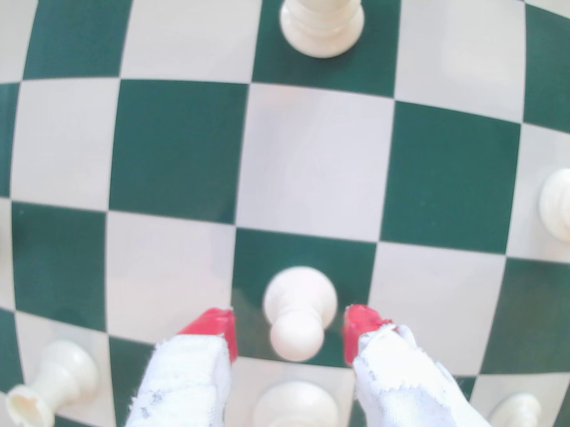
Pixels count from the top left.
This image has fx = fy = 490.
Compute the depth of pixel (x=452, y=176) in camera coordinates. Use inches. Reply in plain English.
The camera is 4.8 inches from pixel (x=452, y=176).
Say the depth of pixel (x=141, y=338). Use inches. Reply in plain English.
It's 5.2 inches away.
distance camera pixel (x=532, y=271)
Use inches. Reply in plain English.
Roughly 4.9 inches from the viewpoint.
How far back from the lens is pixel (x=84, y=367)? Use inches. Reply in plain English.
Close to 5.2 inches.
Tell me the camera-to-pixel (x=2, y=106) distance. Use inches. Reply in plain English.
4.9 inches, roughly.
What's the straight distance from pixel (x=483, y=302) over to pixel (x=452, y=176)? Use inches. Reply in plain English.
Estimated: 1.5 inches.
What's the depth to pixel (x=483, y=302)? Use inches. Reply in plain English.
The camera is 4.9 inches from pixel (x=483, y=302).
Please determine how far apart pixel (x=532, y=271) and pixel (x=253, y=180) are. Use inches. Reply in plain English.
Estimated: 3.2 inches.
